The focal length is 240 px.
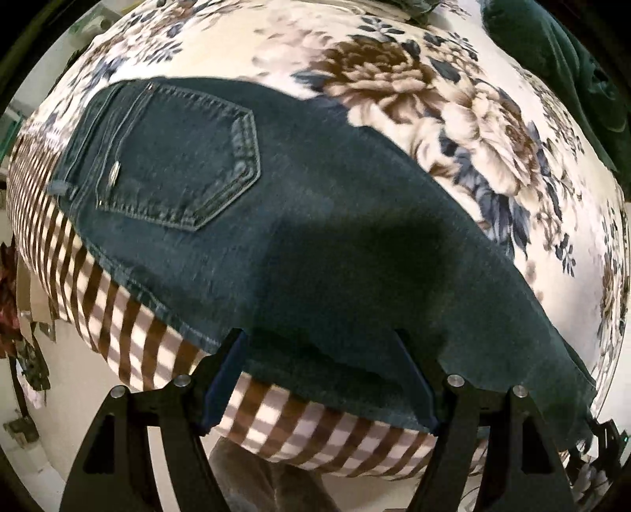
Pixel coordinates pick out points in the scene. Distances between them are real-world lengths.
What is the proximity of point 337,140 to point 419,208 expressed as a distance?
0.07m

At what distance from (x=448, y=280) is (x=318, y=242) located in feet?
0.30

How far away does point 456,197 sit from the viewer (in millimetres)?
154

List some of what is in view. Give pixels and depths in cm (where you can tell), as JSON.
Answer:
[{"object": "dark green cloth", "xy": [560, 63]}, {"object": "floral bedspread", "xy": [414, 91], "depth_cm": 15.7}]

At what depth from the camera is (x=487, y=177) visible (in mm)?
160

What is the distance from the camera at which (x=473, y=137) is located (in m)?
0.16

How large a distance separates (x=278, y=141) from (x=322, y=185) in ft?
0.14

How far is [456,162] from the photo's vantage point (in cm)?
15.6

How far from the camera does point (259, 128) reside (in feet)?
0.47

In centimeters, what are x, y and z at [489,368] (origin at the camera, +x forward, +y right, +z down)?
(14.2, 14.2, 7.8)

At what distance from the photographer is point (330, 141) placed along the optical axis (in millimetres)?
145

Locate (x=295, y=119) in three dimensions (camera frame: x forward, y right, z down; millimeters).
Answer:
(145, -12, -106)

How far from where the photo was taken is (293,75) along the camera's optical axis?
0.487 feet

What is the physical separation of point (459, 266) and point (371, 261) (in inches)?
2.64

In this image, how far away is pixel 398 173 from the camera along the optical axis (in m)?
0.15
